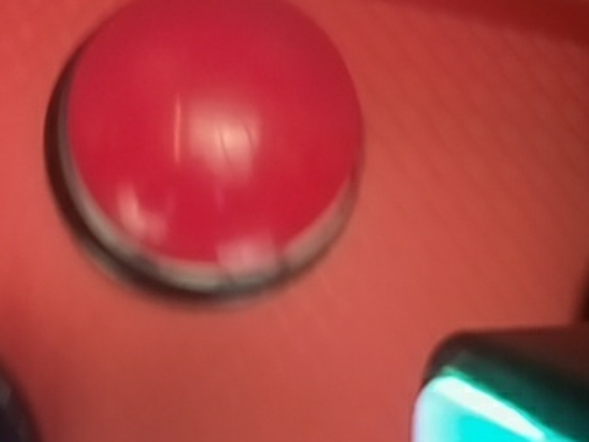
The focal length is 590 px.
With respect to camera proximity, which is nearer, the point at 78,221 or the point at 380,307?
the point at 78,221

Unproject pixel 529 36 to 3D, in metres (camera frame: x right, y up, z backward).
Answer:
(0.077, 0.060, -0.198)

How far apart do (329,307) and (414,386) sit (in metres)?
0.034

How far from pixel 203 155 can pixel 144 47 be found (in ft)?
0.096

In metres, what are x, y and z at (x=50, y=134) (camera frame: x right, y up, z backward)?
(-0.061, 0.022, -0.141)

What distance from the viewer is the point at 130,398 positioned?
0.156 m

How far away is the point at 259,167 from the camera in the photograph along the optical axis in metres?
0.133

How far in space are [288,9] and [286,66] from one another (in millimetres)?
18

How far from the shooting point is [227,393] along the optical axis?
6.42 inches

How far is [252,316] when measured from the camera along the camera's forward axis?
16.7cm

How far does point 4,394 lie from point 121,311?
3.7 cm

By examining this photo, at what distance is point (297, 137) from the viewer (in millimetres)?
136

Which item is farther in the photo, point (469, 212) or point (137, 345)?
point (469, 212)

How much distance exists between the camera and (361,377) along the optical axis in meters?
0.173

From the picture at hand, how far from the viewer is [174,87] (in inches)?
5.12

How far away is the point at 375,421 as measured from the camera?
0.173m

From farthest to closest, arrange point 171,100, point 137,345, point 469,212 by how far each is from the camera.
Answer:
point 469,212
point 137,345
point 171,100

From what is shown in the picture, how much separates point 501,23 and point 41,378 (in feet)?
0.583

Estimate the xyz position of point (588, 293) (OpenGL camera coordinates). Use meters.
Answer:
(0.092, -0.023, -0.194)

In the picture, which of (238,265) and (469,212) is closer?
(238,265)

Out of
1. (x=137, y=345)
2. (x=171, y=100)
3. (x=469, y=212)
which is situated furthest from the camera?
(x=469, y=212)

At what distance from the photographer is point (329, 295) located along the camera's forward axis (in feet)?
0.567

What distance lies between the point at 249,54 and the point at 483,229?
0.311 ft
